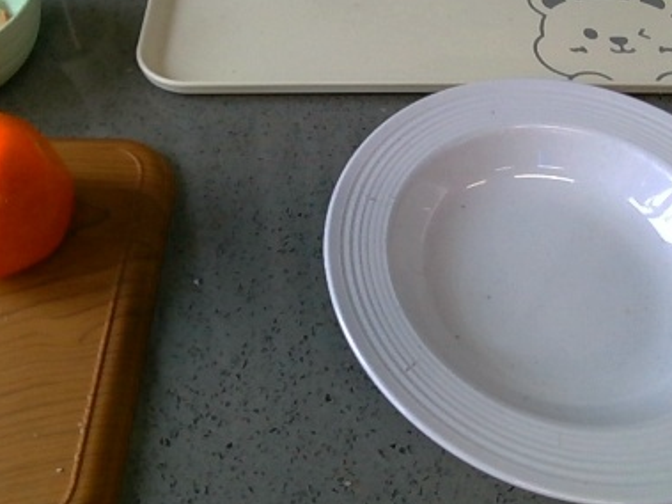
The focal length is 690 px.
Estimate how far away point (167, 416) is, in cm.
30.2
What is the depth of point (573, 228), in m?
0.366
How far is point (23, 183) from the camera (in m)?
0.295
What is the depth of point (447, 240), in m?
0.349
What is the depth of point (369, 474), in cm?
28.9
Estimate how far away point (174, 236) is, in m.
0.360
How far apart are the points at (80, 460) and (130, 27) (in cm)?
28.8
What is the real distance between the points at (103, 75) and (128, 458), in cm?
24.5
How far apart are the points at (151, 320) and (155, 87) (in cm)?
16.0
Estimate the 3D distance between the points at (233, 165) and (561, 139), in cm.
18.2
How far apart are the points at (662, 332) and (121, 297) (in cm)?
25.0
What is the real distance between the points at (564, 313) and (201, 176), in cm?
20.4
